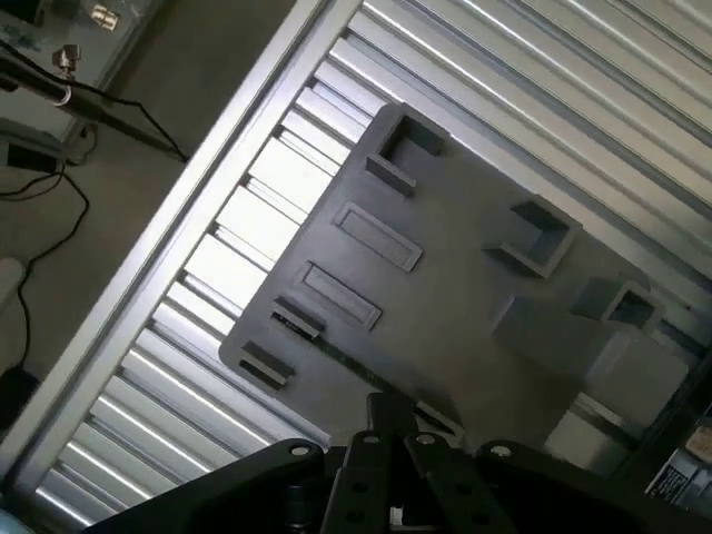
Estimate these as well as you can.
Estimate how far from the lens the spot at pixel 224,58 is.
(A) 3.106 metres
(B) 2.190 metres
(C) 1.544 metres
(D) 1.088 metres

D

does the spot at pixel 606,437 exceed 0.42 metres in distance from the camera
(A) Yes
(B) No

B

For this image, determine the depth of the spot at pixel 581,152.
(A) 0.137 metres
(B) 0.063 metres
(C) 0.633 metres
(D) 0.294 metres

D

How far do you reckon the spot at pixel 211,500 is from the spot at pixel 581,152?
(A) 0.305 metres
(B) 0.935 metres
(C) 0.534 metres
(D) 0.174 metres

A

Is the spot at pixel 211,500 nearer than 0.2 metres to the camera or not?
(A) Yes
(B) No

A

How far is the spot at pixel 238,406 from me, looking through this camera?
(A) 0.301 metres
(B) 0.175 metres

A

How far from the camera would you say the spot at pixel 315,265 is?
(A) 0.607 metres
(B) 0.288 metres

B

